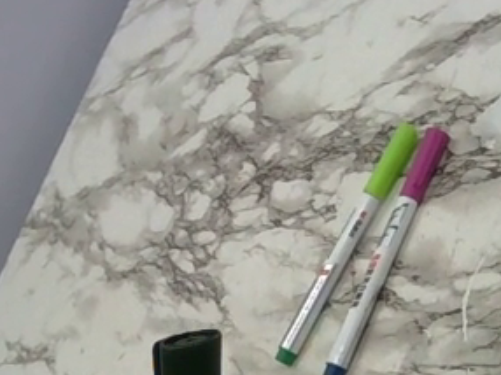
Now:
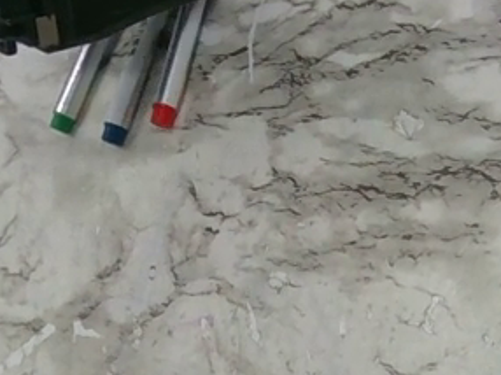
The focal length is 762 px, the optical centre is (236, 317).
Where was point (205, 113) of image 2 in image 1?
[420, 363]
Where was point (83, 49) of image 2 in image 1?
[310, 294]
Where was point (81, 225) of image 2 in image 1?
out of view
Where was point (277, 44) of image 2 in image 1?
[490, 310]
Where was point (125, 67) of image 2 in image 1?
[348, 315]
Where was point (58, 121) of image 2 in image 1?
[283, 355]
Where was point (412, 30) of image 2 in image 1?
out of view
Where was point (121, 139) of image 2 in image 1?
out of view
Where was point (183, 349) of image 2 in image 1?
out of view
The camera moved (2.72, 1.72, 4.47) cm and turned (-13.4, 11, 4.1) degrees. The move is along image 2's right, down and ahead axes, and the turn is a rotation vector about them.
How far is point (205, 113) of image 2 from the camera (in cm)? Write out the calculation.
In image 1: (420, 363)
Lens distortion: small
Without the rotation = (420, 363) rotated by (13.4, -11, -4.1) degrees = (268, 176)
Shift in x = 268 - 205 = 63 px
Pixels from centre = 268 - 236 = 32 px
Depth = (focal length * move right - pixels from centre * move ahead) / shift = (762 * 2.72 - 32 * 4.47) / 63 = (2072.64 - 143.04) / 63 = 1929.6 / 63 = 30.6 cm
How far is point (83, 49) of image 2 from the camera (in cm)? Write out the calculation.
In image 1: (310, 294)
Lens distortion: small
Without the rotation = (310, 294) rotated by (13.4, -11, -4.1) degrees = (154, 110)
Shift in x = 154 - 83 = 71 px
Pixels from centre = 154 - 236 = -82 px
Depth = (focal length * move right - pixels from centre * move ahead) / shift = (762 * 2.72 - (-82) * 4.47) / 71 = (2072.64 - (-366.54)) / 71 = 2439.18 / 71 = 34.4 cm
